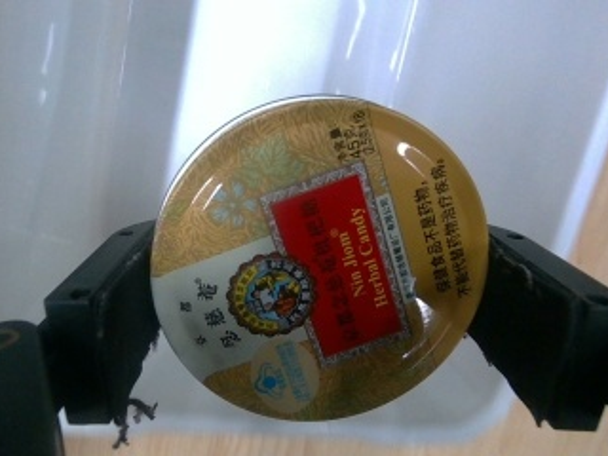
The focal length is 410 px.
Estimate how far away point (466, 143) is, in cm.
25.9
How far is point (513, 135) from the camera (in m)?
0.264
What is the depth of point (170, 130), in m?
0.224
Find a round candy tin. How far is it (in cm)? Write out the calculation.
Location: (320, 251)
Edges: (152, 258), (485, 258)
Span in pixels = 485 − 152 = 333 px
Actual span ≈ 6.6 cm
Depth = focal length × actual span ÷ span in pixels = 410 × 6.6 ÷ 333 = 8.1 cm
